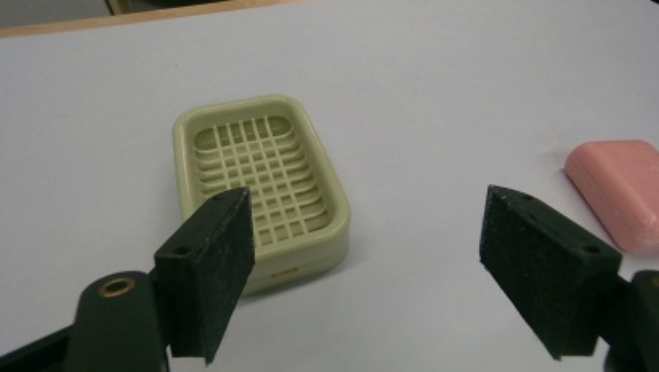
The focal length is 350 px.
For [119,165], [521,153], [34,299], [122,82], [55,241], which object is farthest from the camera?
[122,82]

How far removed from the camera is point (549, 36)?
15.10 inches

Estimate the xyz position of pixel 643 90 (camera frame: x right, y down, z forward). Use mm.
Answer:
(297, -90, 325)

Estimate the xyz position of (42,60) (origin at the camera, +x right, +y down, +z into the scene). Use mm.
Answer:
(-256, -112, 311)

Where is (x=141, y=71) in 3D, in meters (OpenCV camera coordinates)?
(-0.165, -0.101, 0.307)

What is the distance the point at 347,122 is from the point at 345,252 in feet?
0.392

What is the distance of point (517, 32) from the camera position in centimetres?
38.5

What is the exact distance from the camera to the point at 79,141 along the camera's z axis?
251 mm

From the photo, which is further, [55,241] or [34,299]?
[55,241]

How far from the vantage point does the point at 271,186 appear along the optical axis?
0.699 ft

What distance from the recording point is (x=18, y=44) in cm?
32.4

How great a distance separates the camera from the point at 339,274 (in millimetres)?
196

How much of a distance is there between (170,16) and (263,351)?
373 mm

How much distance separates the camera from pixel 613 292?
66 mm

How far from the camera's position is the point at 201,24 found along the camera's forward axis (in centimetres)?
36.2

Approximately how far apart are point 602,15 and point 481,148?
1.069 feet

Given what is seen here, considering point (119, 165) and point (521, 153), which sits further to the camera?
point (521, 153)

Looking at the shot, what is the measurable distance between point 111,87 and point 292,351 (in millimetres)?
262

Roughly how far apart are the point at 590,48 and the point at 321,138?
0.326 m

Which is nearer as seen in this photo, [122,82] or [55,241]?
[55,241]

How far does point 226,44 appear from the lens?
0.341 meters

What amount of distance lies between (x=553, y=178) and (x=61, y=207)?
1.086ft

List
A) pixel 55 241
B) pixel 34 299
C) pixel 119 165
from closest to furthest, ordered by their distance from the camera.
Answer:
pixel 34 299
pixel 55 241
pixel 119 165
